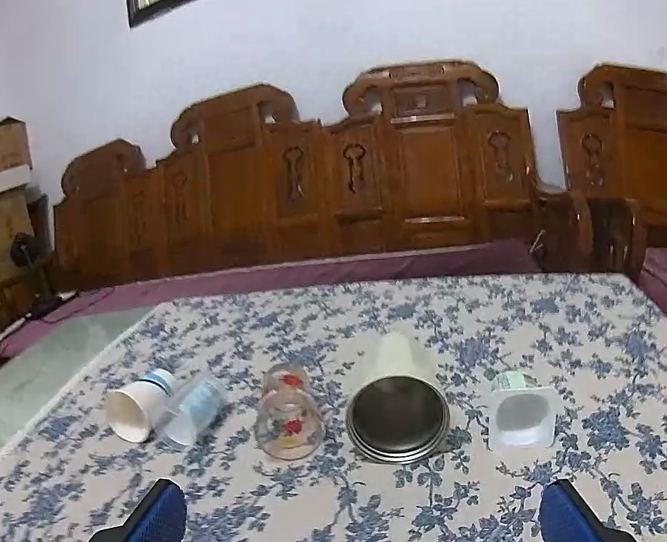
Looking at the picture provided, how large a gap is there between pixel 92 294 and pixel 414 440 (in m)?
1.779

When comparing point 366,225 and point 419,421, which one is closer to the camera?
point 419,421

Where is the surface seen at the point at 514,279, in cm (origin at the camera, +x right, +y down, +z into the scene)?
(32.6, 0.7, 74.8)

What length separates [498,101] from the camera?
4.337 feet

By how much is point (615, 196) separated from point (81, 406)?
1.550 m

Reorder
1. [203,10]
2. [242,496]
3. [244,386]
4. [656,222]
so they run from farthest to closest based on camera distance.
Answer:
1. [203,10]
2. [656,222]
3. [244,386]
4. [242,496]

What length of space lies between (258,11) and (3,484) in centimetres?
164.1

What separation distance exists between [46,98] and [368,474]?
236.2cm

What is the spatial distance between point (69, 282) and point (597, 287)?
2.154 metres

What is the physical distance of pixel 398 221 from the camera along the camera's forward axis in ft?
4.732

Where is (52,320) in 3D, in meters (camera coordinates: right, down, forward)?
(-1.125, 0.135, 1.481)

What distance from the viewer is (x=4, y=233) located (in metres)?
1.663

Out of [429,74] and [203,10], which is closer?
[429,74]

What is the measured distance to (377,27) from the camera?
1373mm

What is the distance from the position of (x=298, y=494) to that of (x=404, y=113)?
4.320 feet

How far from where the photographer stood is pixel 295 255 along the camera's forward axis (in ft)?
5.083

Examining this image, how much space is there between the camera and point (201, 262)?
5.442ft

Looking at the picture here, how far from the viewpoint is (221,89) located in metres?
1.573

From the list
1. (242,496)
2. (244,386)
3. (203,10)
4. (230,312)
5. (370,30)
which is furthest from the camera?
(203,10)

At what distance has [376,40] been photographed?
1.387m

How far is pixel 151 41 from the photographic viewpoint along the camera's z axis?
1575mm

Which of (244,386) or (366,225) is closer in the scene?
(244,386)

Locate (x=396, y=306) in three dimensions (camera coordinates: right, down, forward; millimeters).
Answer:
(102, 58, 706)
